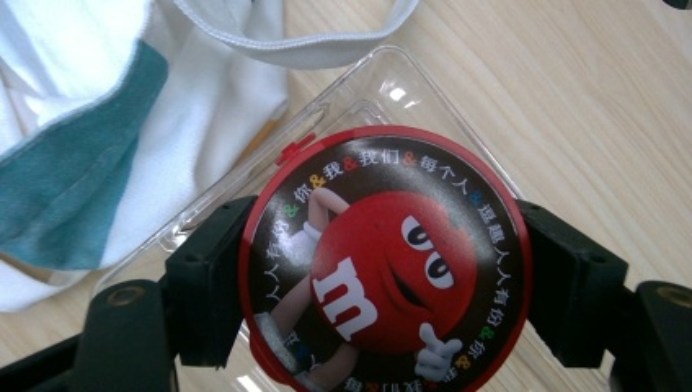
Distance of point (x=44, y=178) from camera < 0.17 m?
yep
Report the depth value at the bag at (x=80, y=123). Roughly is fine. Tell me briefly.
0.11 m.
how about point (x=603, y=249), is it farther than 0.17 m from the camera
nope
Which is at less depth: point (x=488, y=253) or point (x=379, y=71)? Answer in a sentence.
Point (x=488, y=253) is nearer.
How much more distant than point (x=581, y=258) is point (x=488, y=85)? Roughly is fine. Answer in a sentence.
It's 0.16 m deeper.
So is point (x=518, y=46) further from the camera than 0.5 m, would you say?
nope
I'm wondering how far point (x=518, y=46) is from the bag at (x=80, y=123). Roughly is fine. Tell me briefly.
About 0.24 m, straight-line.
